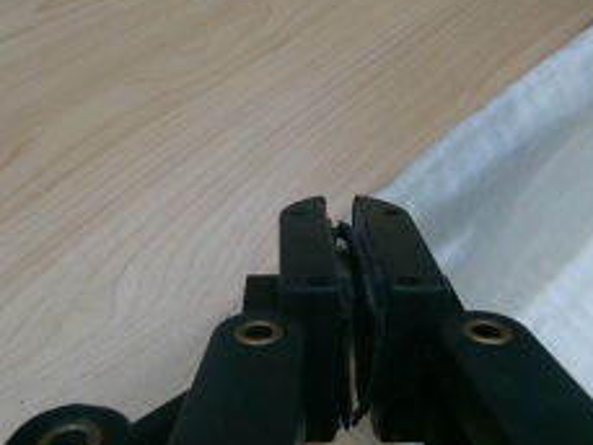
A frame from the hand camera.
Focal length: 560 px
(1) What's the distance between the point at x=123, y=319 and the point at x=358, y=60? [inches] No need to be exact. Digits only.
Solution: 6
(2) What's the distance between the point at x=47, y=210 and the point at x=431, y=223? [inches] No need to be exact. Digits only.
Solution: 5
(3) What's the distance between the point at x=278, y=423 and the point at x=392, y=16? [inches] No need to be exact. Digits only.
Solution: 9
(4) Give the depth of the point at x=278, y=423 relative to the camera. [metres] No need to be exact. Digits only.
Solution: 0.06
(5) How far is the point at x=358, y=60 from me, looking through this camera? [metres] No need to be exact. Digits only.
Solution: 0.25
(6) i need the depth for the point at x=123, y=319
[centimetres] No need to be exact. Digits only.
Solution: 17
